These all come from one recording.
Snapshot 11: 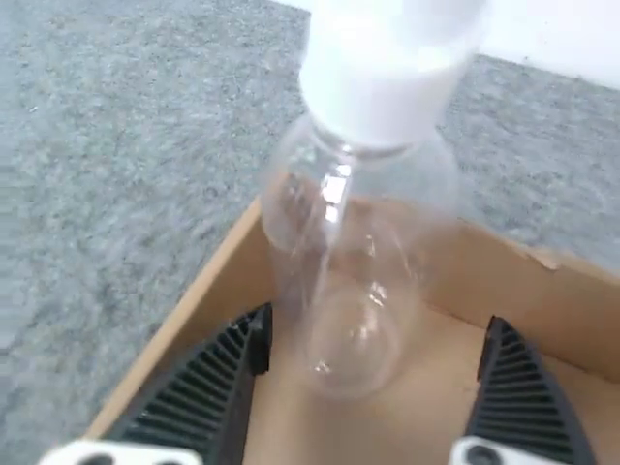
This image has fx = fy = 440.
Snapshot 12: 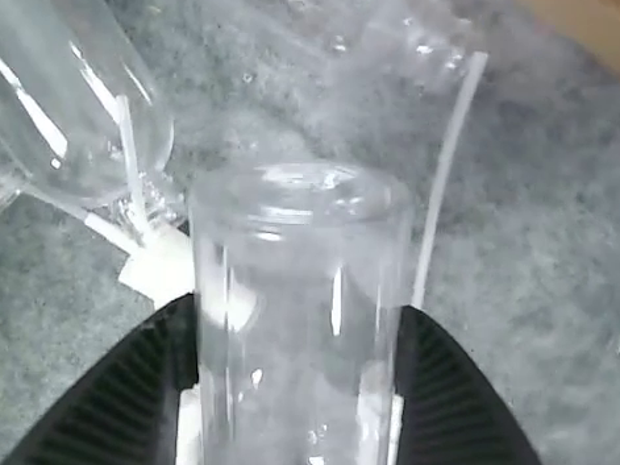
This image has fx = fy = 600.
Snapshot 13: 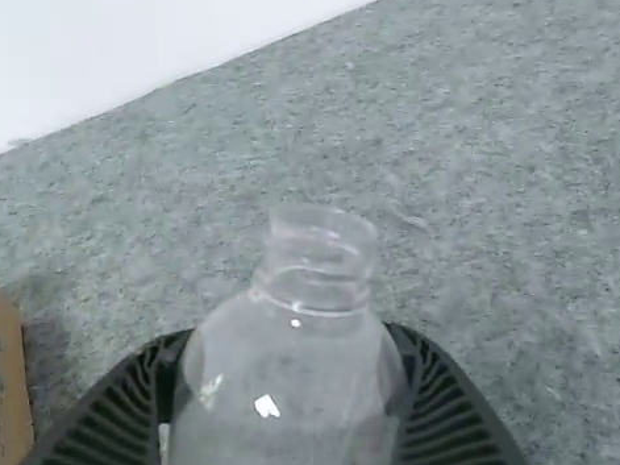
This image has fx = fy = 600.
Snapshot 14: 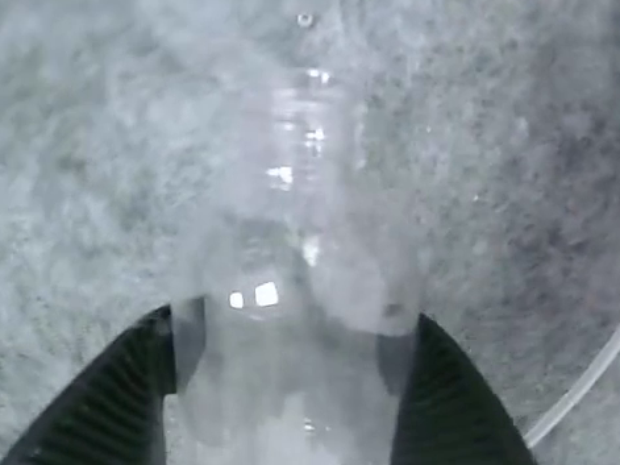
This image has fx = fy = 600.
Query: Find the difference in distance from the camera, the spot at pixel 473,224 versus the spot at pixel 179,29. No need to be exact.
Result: 1 inch
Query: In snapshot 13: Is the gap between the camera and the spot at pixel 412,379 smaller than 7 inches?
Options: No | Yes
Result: Yes
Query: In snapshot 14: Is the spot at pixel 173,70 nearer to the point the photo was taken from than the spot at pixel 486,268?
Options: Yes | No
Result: Yes
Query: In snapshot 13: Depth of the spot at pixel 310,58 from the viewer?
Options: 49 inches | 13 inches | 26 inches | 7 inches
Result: 13 inches
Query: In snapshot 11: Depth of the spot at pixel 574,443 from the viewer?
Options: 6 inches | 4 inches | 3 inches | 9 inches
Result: 3 inches
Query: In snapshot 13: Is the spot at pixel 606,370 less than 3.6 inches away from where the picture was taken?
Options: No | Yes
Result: No
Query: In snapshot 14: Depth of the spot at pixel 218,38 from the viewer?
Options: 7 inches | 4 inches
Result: 4 inches
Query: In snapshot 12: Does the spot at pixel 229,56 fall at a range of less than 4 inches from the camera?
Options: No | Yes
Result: No
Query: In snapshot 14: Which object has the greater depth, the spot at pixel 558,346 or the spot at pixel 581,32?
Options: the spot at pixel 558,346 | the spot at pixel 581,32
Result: the spot at pixel 558,346
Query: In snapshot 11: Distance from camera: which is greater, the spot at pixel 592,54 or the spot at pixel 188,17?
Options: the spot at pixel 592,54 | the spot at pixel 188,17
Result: the spot at pixel 188,17
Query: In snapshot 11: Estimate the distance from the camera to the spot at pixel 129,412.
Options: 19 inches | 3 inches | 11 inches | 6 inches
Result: 3 inches
